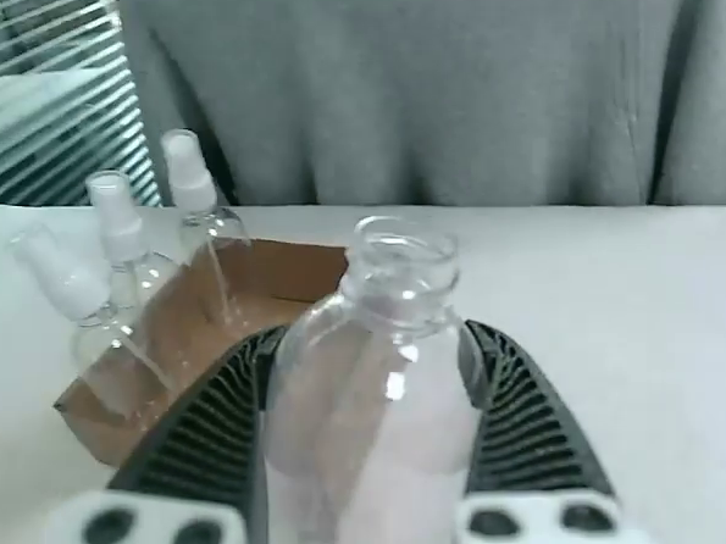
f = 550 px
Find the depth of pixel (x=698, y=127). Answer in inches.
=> Approximately 15.3 in.
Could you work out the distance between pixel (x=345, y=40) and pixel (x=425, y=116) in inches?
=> Approximately 3.2 in.
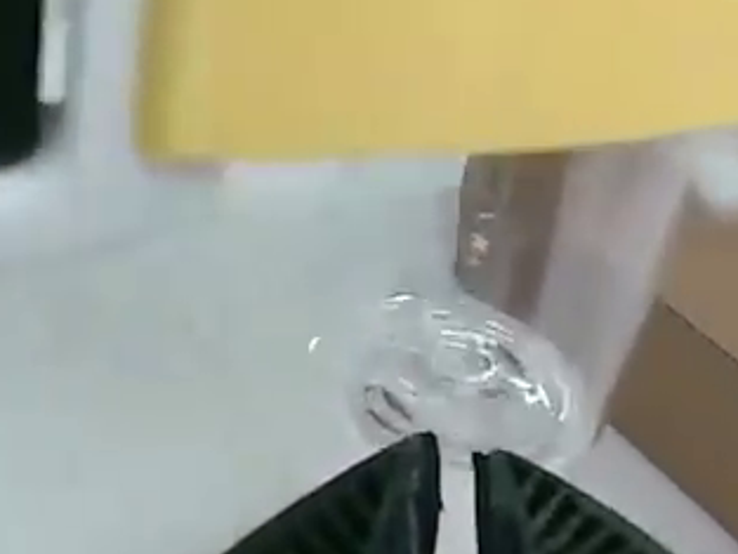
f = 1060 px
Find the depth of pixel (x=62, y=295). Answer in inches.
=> Approximately 12.7 in.
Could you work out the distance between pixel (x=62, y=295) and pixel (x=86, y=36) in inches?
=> Approximately 10.3 in.
